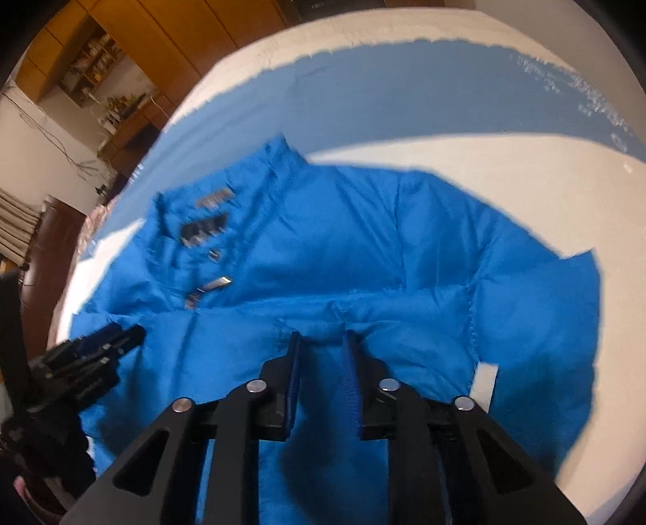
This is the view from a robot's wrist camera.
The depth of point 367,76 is 9 inches.
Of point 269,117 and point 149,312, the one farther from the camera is point 269,117.
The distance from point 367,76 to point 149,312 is 14 inches.
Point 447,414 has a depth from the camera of 3 inches.
